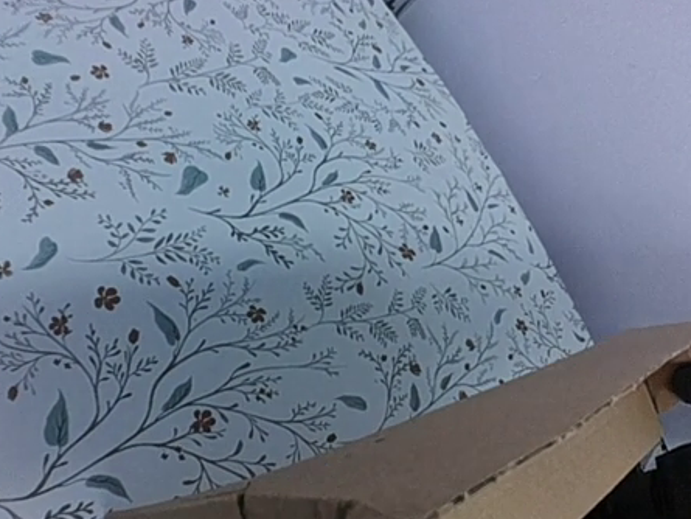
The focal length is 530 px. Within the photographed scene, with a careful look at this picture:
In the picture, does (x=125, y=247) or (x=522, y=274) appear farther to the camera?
(x=522, y=274)

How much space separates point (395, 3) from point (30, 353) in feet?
2.547

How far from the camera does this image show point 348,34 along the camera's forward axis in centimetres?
64.2

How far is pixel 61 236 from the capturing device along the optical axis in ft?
0.996

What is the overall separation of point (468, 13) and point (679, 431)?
694 mm

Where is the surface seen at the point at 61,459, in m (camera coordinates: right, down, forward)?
(-0.153, 0.106, 0.243)

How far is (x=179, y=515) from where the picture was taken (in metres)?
0.142

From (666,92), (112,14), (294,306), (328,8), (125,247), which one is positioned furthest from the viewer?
(328,8)

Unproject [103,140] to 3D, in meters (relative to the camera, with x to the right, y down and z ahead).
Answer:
(-0.178, -0.089, 0.356)

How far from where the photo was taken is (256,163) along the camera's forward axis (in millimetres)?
434

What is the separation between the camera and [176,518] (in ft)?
0.470

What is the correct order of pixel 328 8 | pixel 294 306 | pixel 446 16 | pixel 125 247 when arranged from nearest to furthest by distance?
pixel 125 247, pixel 294 306, pixel 328 8, pixel 446 16

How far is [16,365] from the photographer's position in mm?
252

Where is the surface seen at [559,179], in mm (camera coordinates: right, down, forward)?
(298, -113, 693)

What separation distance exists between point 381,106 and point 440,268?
0.687ft

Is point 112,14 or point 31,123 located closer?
point 31,123

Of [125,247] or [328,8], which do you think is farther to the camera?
[328,8]

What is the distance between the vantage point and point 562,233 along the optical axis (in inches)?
27.62

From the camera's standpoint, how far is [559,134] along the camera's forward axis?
0.683m

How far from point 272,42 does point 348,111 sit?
0.367 feet

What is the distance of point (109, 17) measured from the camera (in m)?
0.417

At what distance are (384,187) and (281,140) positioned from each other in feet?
0.374

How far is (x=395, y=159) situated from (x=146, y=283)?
317 mm
